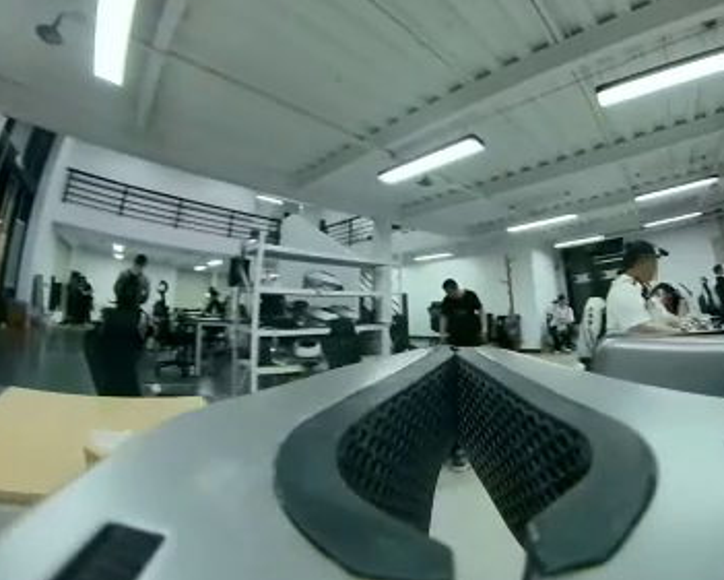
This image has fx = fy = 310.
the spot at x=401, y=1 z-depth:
4.0 feet
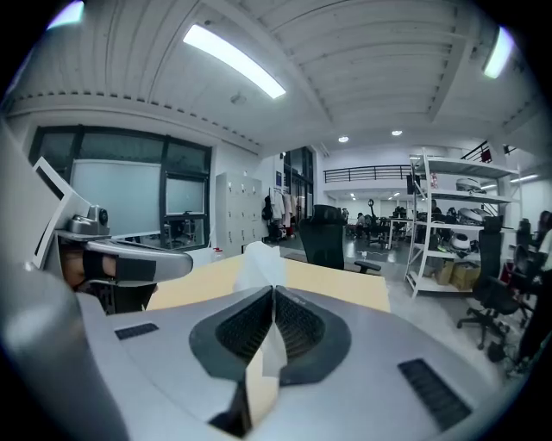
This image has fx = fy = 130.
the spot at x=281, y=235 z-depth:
11.8 feet
